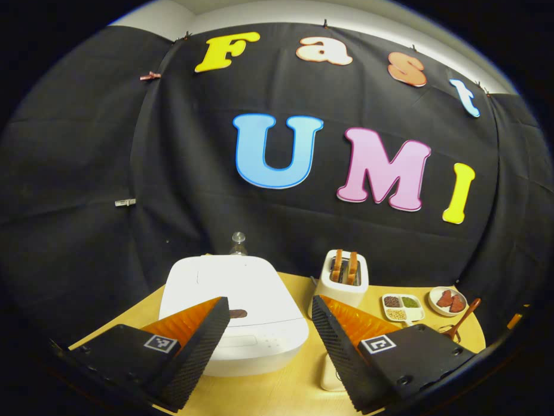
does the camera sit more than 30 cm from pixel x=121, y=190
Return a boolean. True
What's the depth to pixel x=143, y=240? 74 cm
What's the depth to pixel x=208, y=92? 64 cm
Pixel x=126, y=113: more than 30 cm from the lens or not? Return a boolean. True
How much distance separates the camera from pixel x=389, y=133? 56 cm
